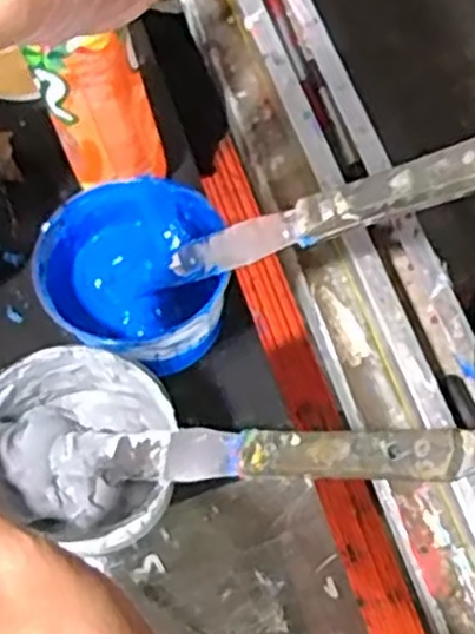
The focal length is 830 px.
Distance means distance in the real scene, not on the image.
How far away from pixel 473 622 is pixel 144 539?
197mm

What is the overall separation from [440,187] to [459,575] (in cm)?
21.7

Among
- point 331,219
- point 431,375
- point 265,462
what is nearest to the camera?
point 265,462

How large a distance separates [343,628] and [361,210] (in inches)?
9.12

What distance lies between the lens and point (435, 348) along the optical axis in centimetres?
53.2

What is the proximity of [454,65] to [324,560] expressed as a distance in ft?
4.688

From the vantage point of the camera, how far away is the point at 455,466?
331 mm

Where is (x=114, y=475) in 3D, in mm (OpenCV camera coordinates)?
(-68, 88, 456)

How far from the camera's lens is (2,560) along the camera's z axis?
27.8 centimetres

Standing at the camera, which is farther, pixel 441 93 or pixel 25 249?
pixel 441 93

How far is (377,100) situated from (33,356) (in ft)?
4.382

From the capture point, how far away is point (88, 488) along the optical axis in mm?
479

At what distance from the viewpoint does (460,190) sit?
1.344ft

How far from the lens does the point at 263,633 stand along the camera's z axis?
1.491 feet

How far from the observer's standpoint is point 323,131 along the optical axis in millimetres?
586

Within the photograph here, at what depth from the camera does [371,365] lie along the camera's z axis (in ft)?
1.734

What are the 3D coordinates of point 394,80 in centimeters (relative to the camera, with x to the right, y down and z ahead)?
(30.6, -45.4, 168.4)

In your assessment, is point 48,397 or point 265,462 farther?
point 48,397

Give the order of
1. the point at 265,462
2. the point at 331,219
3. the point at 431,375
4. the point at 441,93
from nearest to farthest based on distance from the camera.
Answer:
the point at 265,462, the point at 331,219, the point at 431,375, the point at 441,93

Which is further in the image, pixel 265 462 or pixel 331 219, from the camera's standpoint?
pixel 331 219

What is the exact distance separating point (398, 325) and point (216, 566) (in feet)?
0.601

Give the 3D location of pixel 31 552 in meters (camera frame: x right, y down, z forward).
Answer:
(-0.070, 0.080, 0.276)

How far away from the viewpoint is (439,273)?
52.4 centimetres
